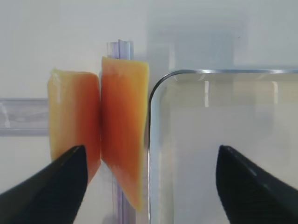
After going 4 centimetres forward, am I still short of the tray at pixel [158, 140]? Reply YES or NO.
YES

